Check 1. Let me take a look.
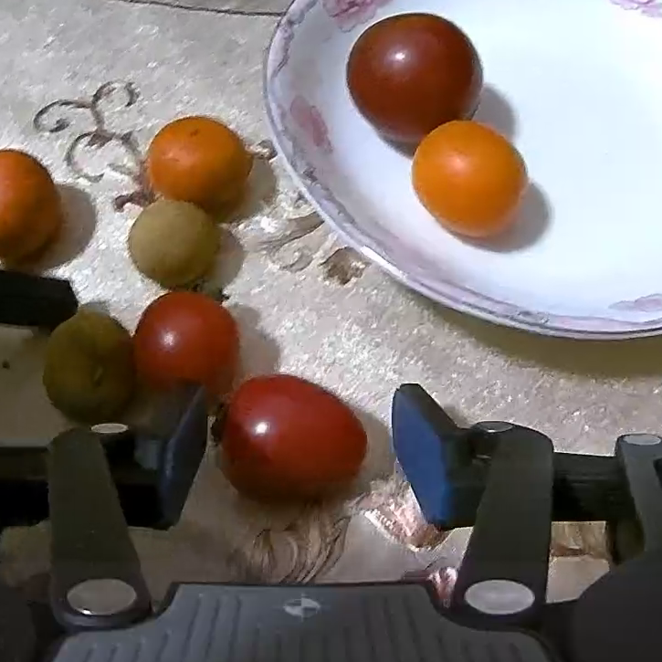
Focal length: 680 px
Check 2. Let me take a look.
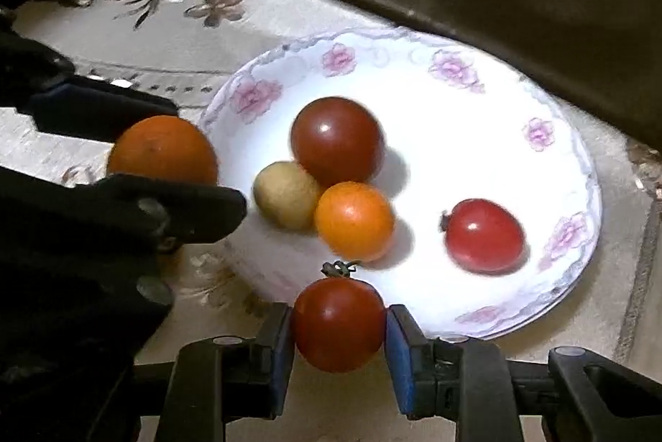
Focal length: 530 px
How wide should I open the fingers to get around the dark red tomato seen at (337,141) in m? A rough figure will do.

My estimate is 0.04 meters.

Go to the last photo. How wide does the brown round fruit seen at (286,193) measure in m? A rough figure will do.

0.03 meters, roughly.

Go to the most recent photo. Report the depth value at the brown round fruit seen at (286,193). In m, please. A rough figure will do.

0.21 meters.

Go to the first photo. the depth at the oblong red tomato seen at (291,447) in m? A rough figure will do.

About 0.15 meters from the camera.

